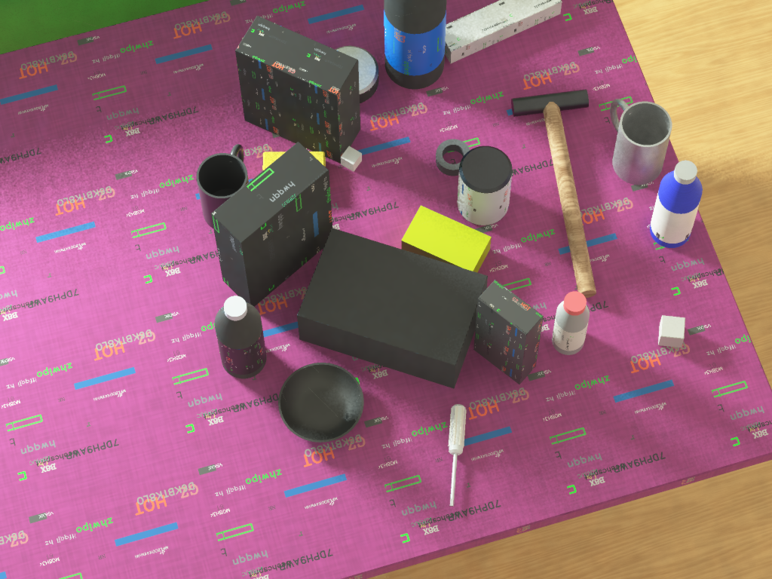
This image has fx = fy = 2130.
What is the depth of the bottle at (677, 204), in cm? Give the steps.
Physical span ≈ 5.6 cm
Opposite edges: (657, 199), (697, 209)
Span in pixels = sqrt((697 - 657)^2 + (209 - 199)^2) = 41 px
Distance = focal length * physical span / span in pixels = 2130 * 5.6 / 41 = 290.9 cm
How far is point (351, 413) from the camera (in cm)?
291.3
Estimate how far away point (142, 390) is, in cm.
294.0
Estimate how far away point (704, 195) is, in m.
4.076
